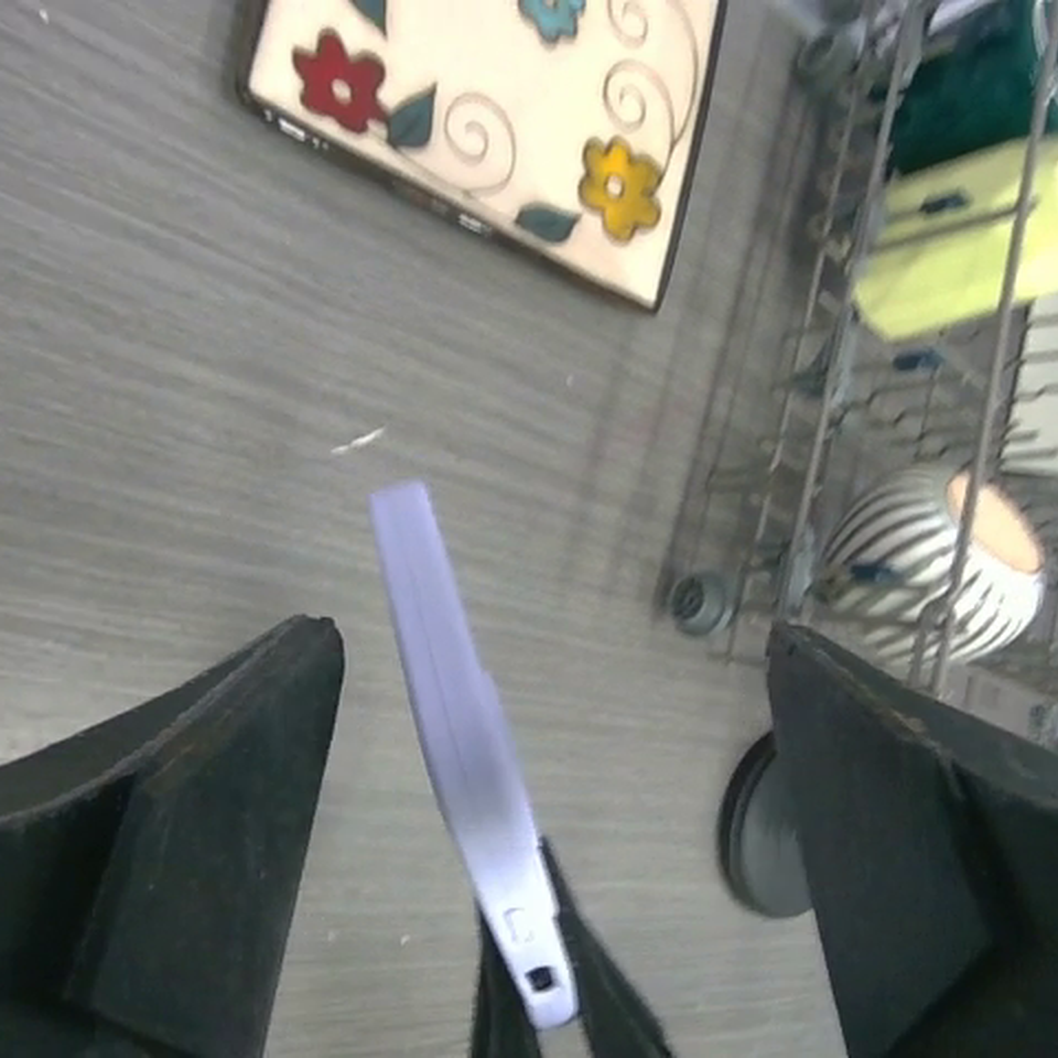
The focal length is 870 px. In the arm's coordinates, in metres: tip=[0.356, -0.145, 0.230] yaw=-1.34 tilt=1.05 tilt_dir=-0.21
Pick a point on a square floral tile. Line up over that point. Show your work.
Square floral tile: pixel (541, 120)
Spot straight below the gripper: (208, 591)
Offset right in the image ~ 0.136 m
Offset up in the image ~ 0.210 m
Image right, in the arm's axes = (cos(yaw), sin(yaw)) = (cos(-1.34), sin(-1.34)) = (0.229, -0.973)
Image up, in the arm's axes = (-sin(yaw), cos(yaw)) = (0.973, 0.229)
Move = offset right * image right + offset up * image up = 0.136 * (0.229, -0.973) + 0.210 * (0.973, 0.229) = (0.235, -0.084) m
Goal = tip + move = (0.356, -0.145) + (0.235, -0.084) = (0.591, -0.229) m
Length of the move = sqrt(0.235**2 + (-0.084)**2) = 0.250 m
Lined up already (within 0.02 m)? 0.250 >= 0.02, so no
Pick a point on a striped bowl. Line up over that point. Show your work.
Striped bowl: pixel (889, 552)
Spot straight below the gripper: (208, 591)
Offset right in the image ~ 0.275 m
Offset up in the image ~ 0.015 m
Image right, in the arm's axes = (cos(yaw), sin(yaw)) = (cos(-1.34), sin(-1.34)) = (0.229, -0.973)
Image up, in the arm's axes = (-sin(yaw), cos(yaw)) = (0.973, 0.229)
Move = offset right * image right + offset up * image up = 0.275 * (0.229, -0.973) + 0.015 * (0.973, 0.229) = (0.078, -0.264) m
Goal = tip + move = (0.356, -0.145) + (0.078, -0.264) = (0.434, -0.409) m
Length of the move = sqrt(0.078**2 + (-0.264)**2) = 0.275 m
Lined up already (within 0.02 m)? 0.275 >= 0.02, so no
